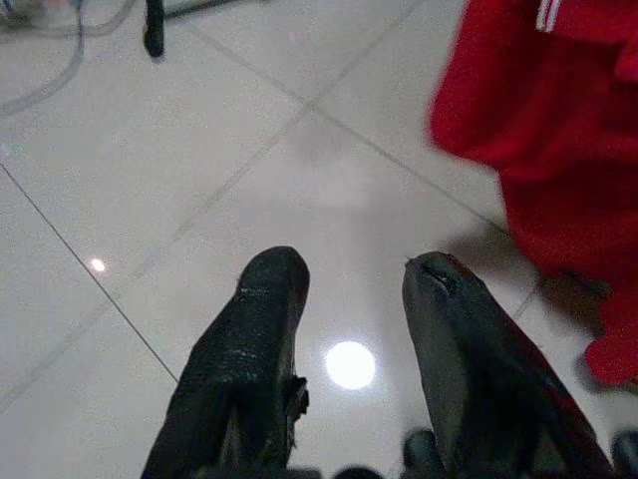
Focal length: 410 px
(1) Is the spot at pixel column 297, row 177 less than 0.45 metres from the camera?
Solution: no
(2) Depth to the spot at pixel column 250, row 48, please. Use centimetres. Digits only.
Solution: 91.6
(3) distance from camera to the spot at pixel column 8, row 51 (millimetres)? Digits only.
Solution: 983
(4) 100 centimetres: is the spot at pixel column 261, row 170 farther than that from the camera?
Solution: no
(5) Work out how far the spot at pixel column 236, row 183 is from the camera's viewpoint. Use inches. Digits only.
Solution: 31.8
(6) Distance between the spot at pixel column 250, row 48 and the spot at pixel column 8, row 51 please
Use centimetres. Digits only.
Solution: 61.0
